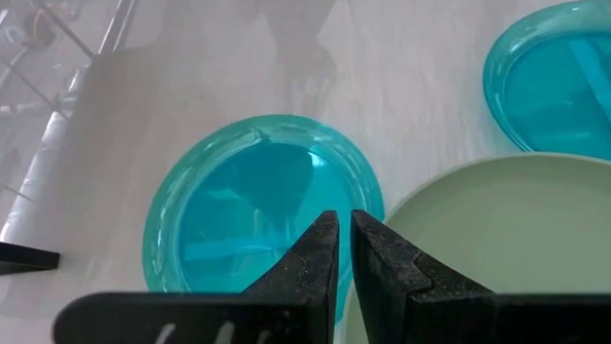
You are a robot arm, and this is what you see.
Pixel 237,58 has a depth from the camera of 0.292 m.
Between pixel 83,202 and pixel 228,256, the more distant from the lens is pixel 83,202.
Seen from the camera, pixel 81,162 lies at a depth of 0.270 m.
